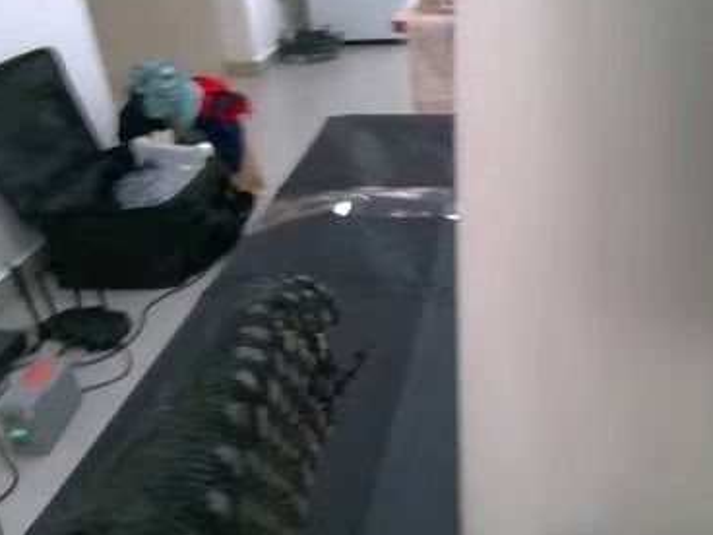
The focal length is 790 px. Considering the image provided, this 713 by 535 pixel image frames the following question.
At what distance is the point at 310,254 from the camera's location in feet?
1.708

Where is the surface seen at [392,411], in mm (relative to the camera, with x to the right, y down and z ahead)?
(17, 68, 368)

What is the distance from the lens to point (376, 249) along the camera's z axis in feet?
1.693

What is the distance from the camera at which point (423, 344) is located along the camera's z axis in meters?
0.415

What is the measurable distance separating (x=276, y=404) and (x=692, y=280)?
0.041 m

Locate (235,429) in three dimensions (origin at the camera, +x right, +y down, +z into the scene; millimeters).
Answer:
(-10, 14, 69)

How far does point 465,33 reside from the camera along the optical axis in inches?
2.35

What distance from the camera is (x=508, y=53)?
0.183ft

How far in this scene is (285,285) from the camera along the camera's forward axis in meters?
0.095

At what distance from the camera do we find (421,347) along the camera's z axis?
0.411 metres

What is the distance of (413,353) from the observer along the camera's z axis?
40.7cm

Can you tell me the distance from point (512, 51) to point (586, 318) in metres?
0.020

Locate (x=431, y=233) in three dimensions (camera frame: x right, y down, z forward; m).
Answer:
(0.051, -0.022, 0.527)

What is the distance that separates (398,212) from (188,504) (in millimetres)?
502

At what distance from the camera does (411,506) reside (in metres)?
0.315

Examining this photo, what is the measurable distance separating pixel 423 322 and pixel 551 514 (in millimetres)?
372

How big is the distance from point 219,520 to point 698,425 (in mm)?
40
